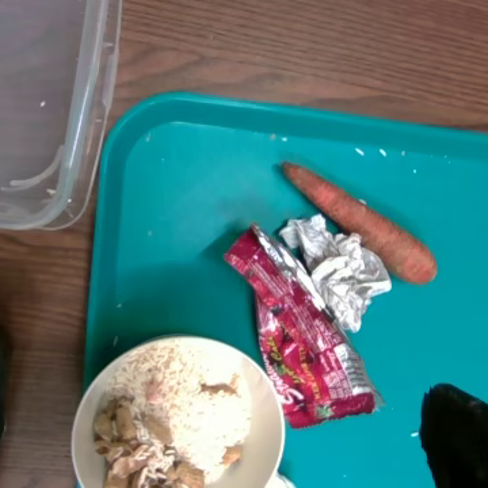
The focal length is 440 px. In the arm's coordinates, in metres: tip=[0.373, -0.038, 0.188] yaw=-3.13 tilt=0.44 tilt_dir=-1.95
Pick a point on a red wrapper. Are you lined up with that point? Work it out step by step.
Red wrapper: at (313, 363)
Spot straight below the gripper: (160, 284)
Offset right in the picture ≈ 0.093 m
Offset up in the picture ≈ -0.047 m
Picture right, in the arm's axes = (cos(yaw), sin(yaw)) = (cos(-3.13), sin(-3.13)) = (-1.000, -0.012)
Picture up, in the arm's axes = (-sin(yaw), cos(yaw)) = (0.012, -1.000)
Move = offset right × picture right + offset up × picture up = 0.093 × (-1.000, -0.012) + (-0.047) × (0.012, -1.000) = (-0.094, 0.046) m
New position = tip + move = (0.373, -0.038) + (-0.094, 0.046) = (0.279, 0.008) m
Distance to move = √((-0.094)² + 0.046²) = 0.105 m
Lined up (within 0.02 m)? 0.105 ≥ 0.02, so no
